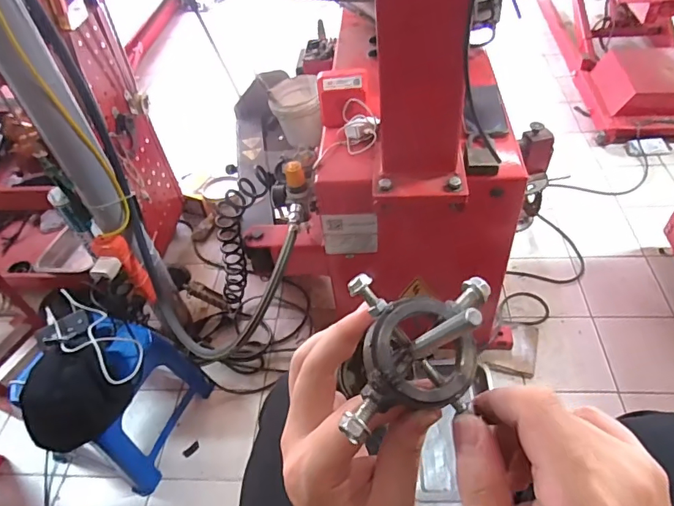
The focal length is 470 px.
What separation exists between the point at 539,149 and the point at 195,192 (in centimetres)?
107.3

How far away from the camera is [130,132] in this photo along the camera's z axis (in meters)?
1.259

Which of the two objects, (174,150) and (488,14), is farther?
(174,150)

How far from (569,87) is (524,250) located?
105.9cm

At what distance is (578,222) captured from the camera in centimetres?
149.3

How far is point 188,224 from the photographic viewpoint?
1.592m

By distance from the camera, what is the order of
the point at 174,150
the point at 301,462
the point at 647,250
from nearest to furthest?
the point at 301,462 < the point at 647,250 < the point at 174,150

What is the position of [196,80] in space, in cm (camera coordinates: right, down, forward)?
(-60.8, -74.6, 206.0)

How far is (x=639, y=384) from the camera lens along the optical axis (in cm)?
106.6

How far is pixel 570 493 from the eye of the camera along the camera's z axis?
0.170 meters

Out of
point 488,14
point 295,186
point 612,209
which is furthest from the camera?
point 612,209

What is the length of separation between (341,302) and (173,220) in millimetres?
627

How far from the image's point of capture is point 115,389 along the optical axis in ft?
2.907

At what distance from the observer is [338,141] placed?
2.849 ft

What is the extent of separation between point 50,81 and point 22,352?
74.2 cm

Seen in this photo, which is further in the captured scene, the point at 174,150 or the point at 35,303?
the point at 174,150

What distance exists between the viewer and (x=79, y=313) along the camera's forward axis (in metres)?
0.973

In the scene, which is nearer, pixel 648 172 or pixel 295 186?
pixel 295 186

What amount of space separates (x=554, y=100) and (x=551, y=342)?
51.52 inches

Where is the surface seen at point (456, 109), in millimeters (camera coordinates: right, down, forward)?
(180, -214, 700)

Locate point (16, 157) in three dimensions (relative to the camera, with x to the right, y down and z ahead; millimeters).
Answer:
(-852, -254, 1284)

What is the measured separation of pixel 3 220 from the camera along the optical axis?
5.410ft

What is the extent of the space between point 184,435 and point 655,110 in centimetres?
185.1
